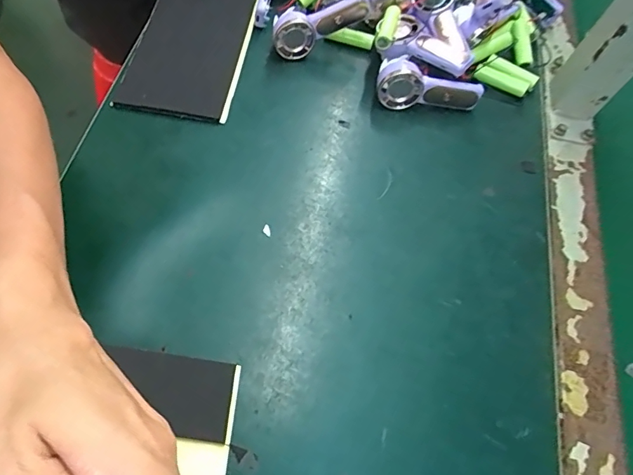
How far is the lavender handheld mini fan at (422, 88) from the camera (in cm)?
42.1
